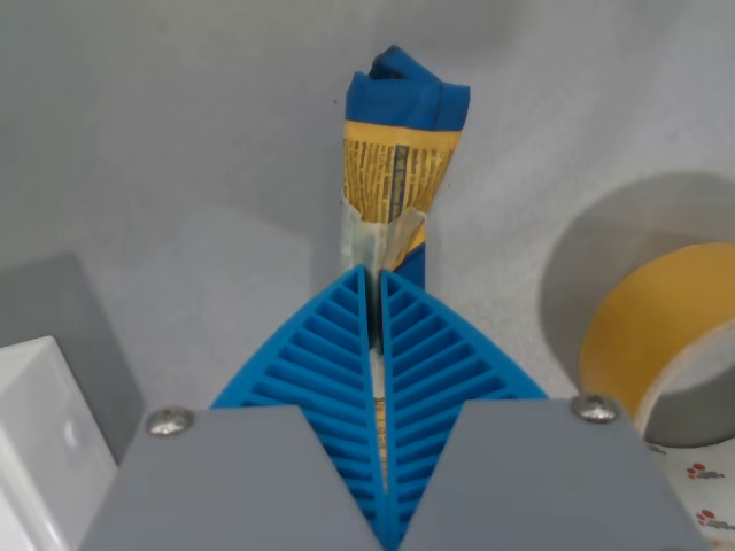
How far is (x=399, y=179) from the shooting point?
0.529ft

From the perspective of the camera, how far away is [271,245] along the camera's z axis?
232 millimetres

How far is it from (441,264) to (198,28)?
106 mm

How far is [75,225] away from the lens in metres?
0.229

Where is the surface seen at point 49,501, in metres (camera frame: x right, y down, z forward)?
(-0.102, 0.069, 0.222)

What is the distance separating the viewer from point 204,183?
223 millimetres

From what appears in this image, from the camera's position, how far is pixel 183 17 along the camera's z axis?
0.672 feet

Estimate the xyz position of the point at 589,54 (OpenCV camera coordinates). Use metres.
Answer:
(0.065, -0.068, 0.209)

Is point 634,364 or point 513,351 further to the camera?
point 513,351

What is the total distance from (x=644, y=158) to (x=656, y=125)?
1.1cm

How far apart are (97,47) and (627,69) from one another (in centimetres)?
15.9

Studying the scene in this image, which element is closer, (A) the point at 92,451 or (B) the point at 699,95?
(B) the point at 699,95

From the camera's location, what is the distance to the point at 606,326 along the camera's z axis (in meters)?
0.233

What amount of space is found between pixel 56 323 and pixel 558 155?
0.178 metres

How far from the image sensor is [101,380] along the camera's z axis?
0.251 m

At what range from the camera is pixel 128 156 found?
0.722 ft

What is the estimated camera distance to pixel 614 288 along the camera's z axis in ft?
0.781

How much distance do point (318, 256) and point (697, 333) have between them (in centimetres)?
11.7

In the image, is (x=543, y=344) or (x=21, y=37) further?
(x=543, y=344)

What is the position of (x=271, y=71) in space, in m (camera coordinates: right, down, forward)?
(-0.030, -0.064, 0.210)

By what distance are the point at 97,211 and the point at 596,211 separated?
0.163m
